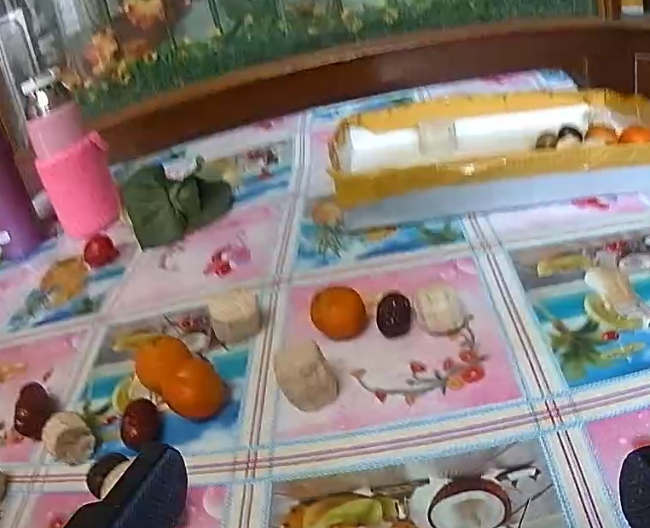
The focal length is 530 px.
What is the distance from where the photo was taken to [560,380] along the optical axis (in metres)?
0.232

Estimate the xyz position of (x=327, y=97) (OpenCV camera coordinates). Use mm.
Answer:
(0, -435, 1327)

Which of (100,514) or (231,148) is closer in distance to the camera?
(100,514)

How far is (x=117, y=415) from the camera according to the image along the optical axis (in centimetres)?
29.2

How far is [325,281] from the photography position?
0.355 m

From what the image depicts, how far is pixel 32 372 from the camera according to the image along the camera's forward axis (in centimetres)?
35.5

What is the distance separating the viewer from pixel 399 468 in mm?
217

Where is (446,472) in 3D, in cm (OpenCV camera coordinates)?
(5.1, 9.0, 20.8)

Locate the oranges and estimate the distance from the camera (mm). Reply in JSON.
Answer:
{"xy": [181, 377], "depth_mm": 265}

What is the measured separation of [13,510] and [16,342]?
0.193 m

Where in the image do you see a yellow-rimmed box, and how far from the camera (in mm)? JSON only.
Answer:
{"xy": [496, 185], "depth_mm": 364}

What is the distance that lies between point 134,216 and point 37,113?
0.177 meters

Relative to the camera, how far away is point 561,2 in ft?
3.974

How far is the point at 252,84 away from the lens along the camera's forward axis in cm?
130.8

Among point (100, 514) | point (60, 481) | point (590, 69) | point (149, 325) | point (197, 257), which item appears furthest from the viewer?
point (590, 69)

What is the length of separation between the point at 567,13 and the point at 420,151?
1.081 m

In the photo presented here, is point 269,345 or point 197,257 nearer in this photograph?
point 269,345

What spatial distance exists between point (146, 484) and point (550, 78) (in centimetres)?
64.2

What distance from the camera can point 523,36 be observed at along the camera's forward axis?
1210mm
